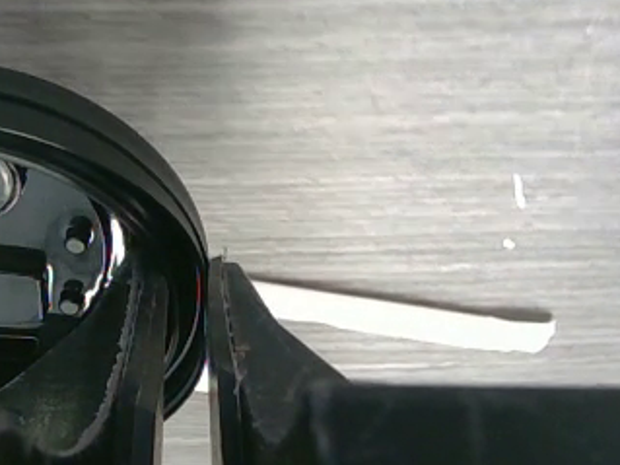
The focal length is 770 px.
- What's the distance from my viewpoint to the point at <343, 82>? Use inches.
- roughly 7.4 in
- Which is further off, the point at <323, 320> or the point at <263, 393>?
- the point at <323, 320>
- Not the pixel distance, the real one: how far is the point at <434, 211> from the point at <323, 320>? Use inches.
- roughly 1.8 in
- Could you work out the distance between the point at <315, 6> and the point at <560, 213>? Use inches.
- roughly 3.6 in
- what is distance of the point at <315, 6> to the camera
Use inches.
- roughly 6.9 in
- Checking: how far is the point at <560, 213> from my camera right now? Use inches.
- roughly 8.6 in
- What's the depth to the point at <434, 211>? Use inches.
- roughly 8.4 in
